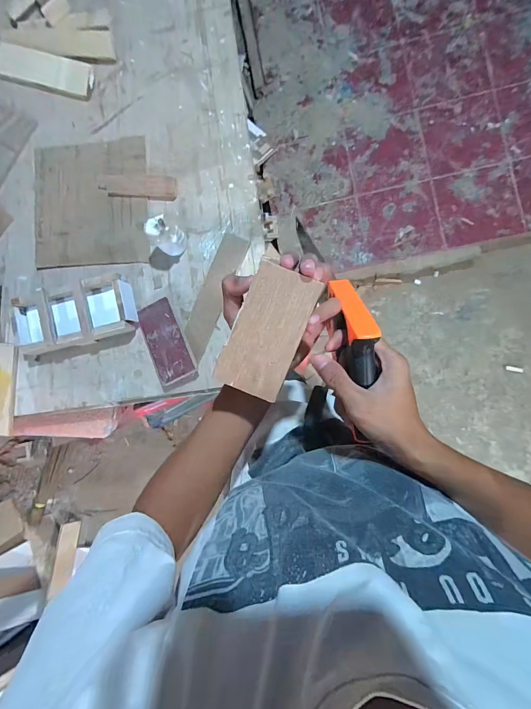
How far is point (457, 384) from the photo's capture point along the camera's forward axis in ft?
4.33

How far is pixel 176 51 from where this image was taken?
2.553ft

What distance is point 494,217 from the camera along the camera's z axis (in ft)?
3.89

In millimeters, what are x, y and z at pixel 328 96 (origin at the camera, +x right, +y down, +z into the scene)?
(264, -1075, 1304)

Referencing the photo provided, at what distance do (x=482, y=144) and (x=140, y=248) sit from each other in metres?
1.35

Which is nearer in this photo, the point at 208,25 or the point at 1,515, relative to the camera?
the point at 208,25

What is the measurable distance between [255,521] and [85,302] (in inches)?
26.00

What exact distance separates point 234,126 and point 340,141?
0.73 m

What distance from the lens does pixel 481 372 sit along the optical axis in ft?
4.32

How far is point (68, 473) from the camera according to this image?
1.49m

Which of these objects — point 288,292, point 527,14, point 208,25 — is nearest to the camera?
point 288,292

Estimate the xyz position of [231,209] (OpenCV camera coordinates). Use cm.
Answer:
(-8.2, -35.1, 75.5)

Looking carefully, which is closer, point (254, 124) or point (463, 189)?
point (463, 189)

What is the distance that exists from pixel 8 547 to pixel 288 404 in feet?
5.56

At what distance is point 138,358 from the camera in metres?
0.77

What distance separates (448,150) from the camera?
122.5 centimetres

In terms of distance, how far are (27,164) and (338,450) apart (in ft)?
3.36

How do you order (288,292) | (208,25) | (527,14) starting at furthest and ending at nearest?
(527,14)
(208,25)
(288,292)

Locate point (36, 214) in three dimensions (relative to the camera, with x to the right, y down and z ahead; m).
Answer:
(-0.579, -0.353, 0.788)

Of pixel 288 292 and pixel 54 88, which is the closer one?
pixel 288 292

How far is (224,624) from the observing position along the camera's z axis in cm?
18.3

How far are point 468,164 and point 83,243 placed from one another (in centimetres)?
139.8

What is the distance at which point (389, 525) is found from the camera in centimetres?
24.1
